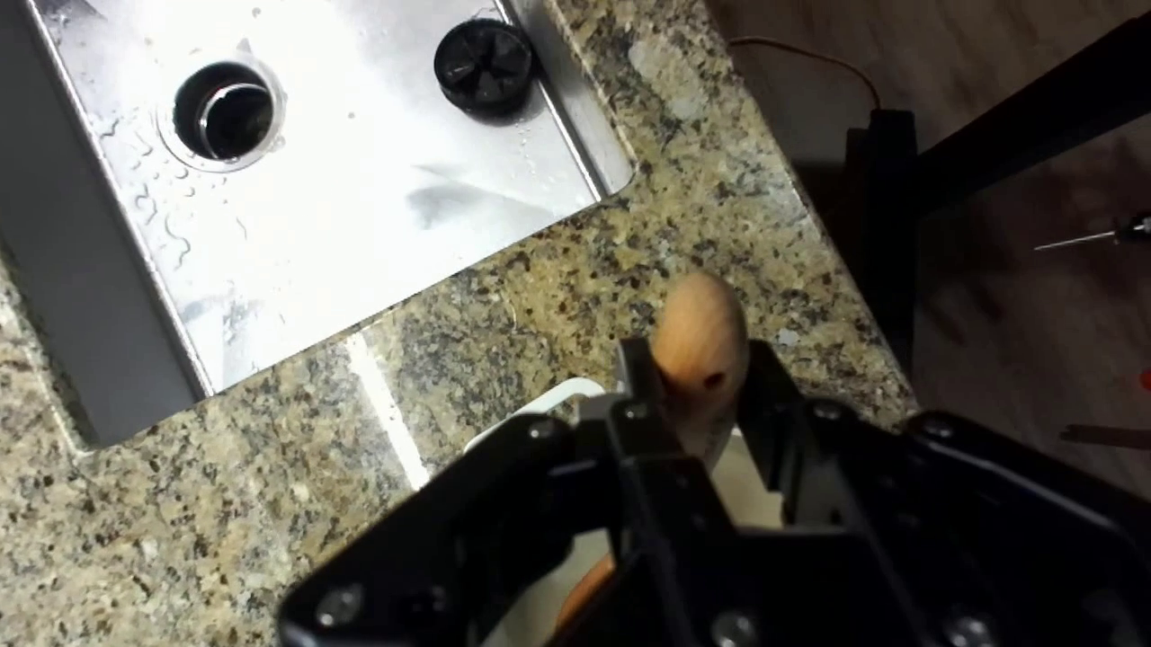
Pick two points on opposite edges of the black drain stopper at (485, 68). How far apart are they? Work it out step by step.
Physical size: about 8.4 cm
Edge pixels: (434, 68), (532, 68)
Size in pixels = 532 - 434 = 98 px
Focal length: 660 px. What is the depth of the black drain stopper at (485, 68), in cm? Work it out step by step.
Depth = focal length * physical size / size in pixels = 660 * 8.4 / 98 = 56.6 cm
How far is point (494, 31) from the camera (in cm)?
56.9
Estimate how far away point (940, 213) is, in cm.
128.6
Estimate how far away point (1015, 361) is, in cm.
126.7
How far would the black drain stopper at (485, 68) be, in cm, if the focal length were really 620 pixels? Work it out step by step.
Depth = focal length * physical size / size in pixels = 620 * 8.4 / 98 = 53.1 cm
